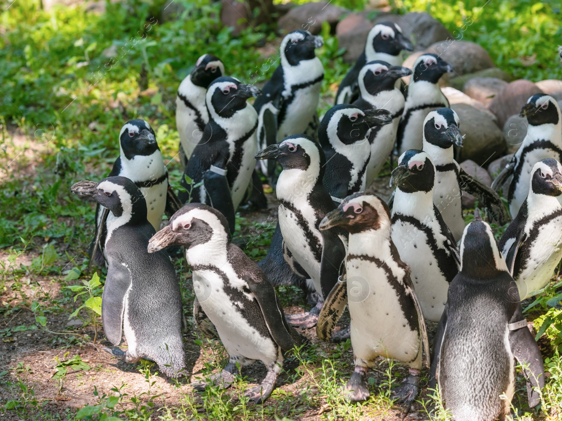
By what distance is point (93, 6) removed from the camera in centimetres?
1996

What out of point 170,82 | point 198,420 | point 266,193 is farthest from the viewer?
point 170,82

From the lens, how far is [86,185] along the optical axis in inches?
299

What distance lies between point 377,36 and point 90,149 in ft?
9.62

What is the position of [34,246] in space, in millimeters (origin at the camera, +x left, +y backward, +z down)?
(1947, -10019, 288)

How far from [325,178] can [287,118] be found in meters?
3.27

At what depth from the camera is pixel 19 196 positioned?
1153cm

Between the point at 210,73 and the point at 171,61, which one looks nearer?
the point at 210,73

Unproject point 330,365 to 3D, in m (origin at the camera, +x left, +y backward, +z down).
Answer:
(-0.28, -7.13, 0.87)

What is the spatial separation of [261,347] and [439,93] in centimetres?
474

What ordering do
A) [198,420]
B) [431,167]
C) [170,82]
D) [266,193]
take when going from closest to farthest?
[198,420] → [431,167] → [266,193] → [170,82]

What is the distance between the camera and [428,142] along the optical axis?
8.53 metres

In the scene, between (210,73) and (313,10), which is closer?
(210,73)

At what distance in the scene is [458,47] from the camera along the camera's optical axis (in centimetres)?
1469

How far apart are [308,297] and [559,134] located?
2.07 meters

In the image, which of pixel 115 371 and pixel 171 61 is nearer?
pixel 115 371

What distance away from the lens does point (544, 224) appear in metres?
7.19

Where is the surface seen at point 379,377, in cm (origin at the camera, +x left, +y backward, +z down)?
(-54, -693, 91)

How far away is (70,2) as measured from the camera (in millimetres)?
20289

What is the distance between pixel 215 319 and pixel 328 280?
40.5 inches

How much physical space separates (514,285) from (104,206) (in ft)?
9.24

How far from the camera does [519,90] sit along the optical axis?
12.4 m

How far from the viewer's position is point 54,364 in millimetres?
7223
